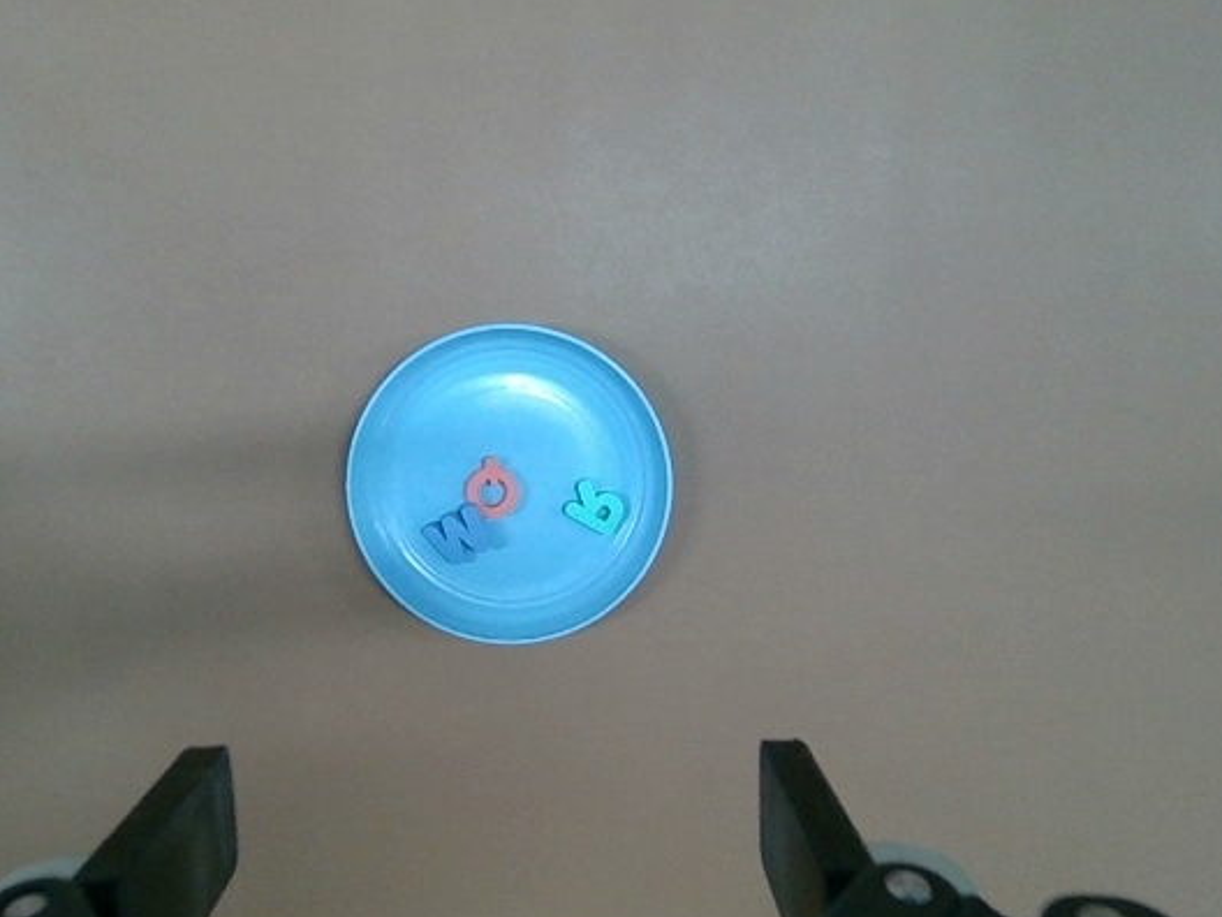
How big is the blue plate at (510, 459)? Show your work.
Actual span: about 19.5 cm
Edge pixels: (348, 483), (670, 483)
Span in pixels = 670 - 348 = 322 px
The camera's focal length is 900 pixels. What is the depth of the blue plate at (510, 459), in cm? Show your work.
Distance from the camera = focal length * actual span / span in pixels = 900 * 19.5 / 322 = 54.5 cm
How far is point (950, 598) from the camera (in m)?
0.58
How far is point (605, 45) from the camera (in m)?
0.54
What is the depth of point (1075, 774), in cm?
59.9
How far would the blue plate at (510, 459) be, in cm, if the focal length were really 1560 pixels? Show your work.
Distance from the camera = focal length * actual span / span in pixels = 1560 * 19.5 / 322 = 94.5 cm
